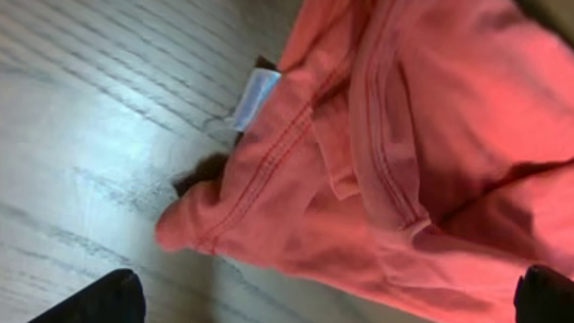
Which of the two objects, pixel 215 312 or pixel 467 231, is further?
pixel 215 312

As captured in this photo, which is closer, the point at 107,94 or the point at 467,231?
the point at 107,94

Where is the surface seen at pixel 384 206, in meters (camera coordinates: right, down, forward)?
(0.041, 0.019, 0.195)

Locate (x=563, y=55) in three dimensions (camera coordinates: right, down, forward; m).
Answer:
(0.133, -0.051, 0.210)

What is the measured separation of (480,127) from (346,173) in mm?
73

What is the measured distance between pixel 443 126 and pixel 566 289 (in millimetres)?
154

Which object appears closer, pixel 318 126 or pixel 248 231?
pixel 318 126

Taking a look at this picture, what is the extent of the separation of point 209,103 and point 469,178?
13.6 centimetres

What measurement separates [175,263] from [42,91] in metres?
0.104

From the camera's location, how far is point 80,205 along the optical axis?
232 mm

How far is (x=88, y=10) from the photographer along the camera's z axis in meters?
0.194

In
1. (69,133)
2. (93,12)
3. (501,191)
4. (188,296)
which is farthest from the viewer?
(188,296)

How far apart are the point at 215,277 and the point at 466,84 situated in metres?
0.162

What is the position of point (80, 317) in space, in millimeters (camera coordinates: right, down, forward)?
(-32, 24, 77)

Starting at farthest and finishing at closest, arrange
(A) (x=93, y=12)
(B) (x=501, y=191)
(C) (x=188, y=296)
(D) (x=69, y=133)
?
(C) (x=188, y=296), (B) (x=501, y=191), (D) (x=69, y=133), (A) (x=93, y=12)

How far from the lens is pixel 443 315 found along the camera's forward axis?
0.866 feet

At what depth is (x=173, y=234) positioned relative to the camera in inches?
8.43

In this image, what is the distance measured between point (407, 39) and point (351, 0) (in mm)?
30

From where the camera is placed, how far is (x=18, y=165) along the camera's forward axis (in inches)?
8.66

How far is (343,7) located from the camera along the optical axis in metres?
0.199

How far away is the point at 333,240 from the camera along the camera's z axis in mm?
241

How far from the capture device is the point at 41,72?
0.203 meters

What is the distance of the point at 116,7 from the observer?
0.639 feet
